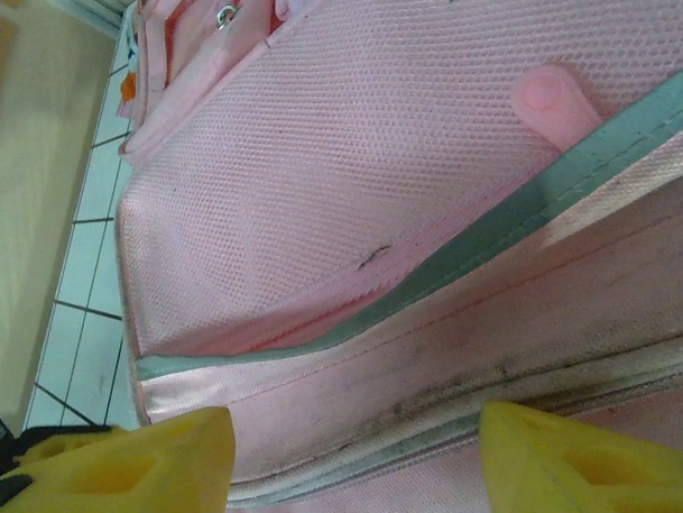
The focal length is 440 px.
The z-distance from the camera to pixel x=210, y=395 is 15.6 centimetres.
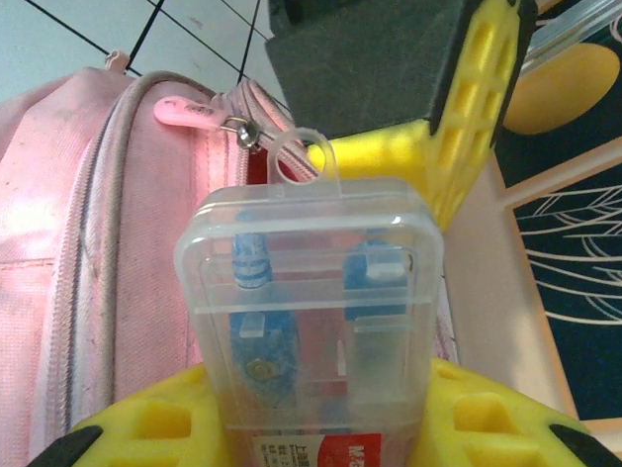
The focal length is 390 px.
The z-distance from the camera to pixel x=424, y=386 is 7.2 centimetres.
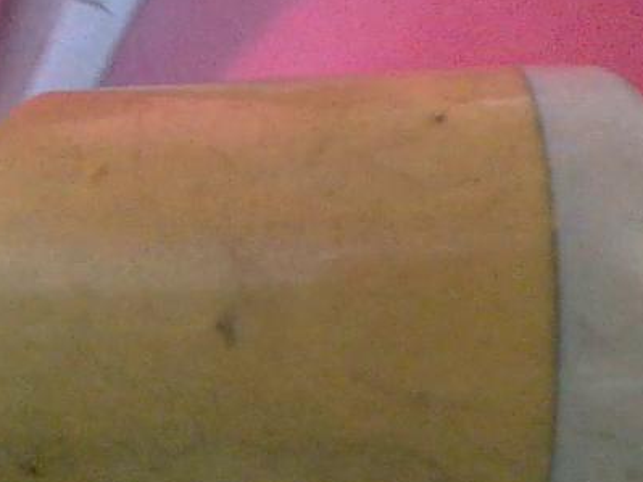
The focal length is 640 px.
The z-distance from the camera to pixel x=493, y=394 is 4.9 centimetres.
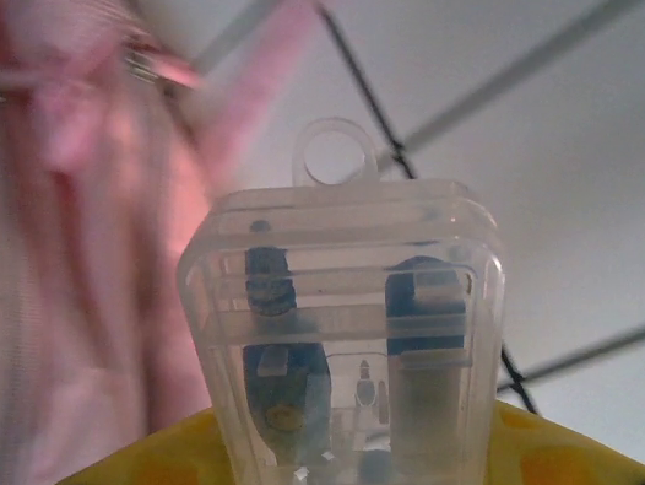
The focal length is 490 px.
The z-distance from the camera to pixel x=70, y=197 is 21.5 centimetres.
